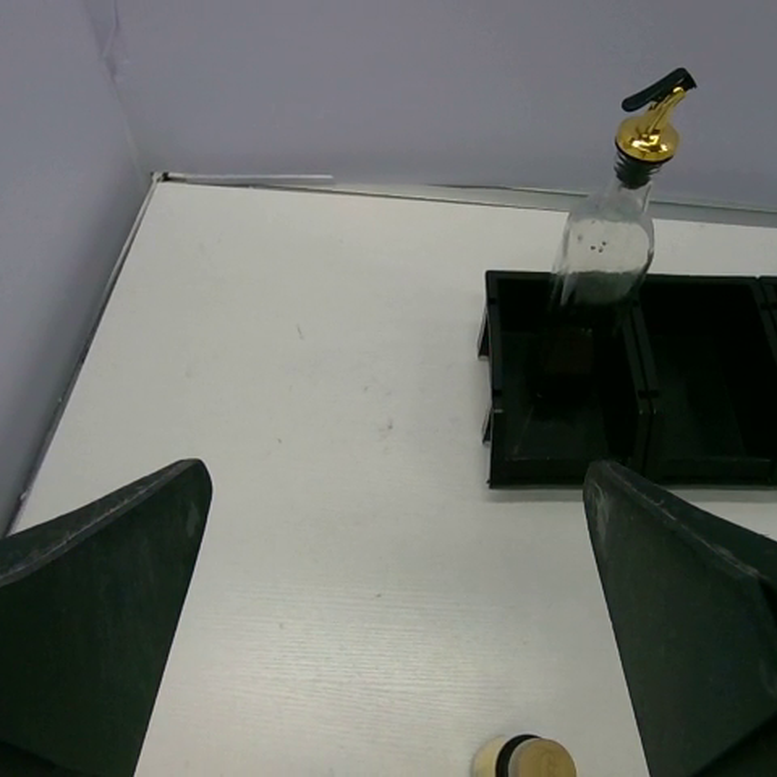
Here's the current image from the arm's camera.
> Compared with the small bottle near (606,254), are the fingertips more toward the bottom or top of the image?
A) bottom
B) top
A)
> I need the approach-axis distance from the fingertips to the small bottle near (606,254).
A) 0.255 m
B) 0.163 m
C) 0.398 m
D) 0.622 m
A)
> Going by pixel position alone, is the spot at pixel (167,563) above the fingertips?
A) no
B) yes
A)
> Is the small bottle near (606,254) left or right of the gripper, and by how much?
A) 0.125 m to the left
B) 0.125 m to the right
B)
